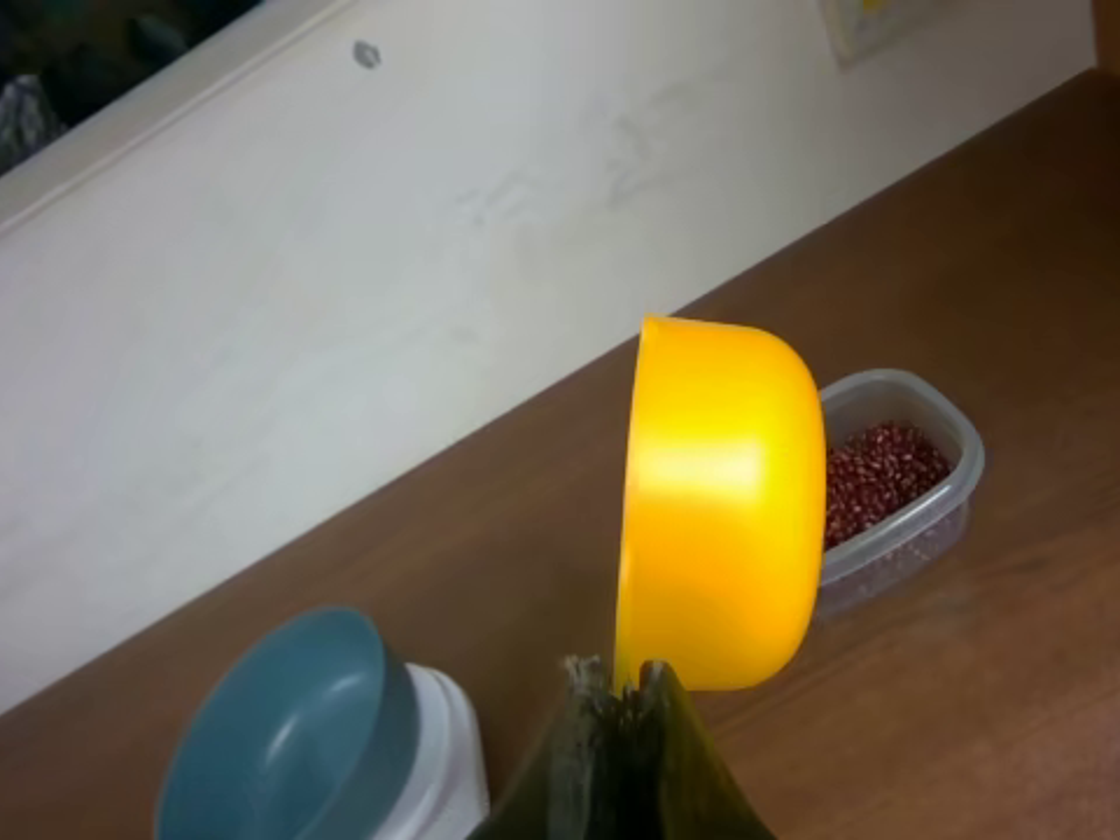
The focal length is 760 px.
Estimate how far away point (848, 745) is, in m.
0.400
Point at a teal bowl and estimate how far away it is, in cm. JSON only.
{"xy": [290, 771], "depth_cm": 51.0}
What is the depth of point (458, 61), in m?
0.588
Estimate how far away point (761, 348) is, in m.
0.117
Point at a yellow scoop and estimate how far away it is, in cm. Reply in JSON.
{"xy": [724, 481], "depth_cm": 9.9}
